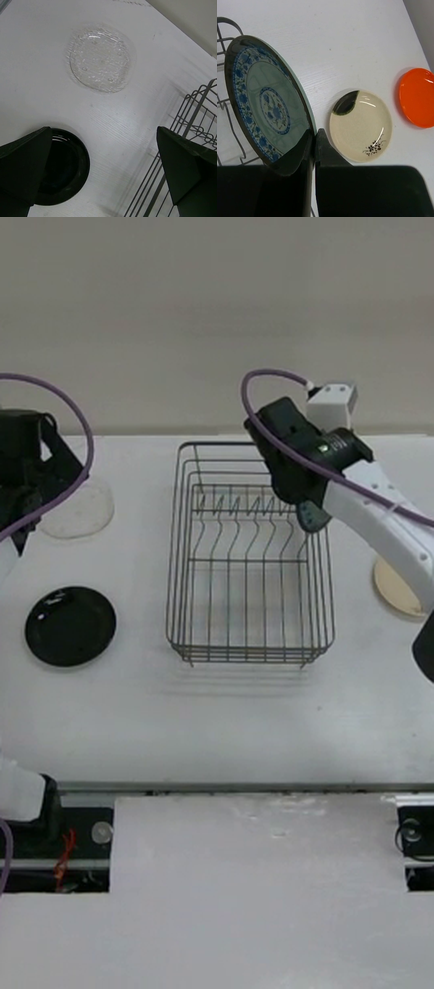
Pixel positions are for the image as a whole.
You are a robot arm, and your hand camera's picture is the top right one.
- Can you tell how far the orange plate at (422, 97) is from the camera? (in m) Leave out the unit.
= 0.456
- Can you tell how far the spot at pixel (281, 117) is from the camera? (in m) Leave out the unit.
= 0.172
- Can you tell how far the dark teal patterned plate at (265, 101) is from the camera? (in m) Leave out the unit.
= 0.179
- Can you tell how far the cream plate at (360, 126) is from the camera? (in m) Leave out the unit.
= 0.393
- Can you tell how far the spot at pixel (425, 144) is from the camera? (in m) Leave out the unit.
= 0.451
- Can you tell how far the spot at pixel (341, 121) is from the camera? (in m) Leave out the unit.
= 0.380
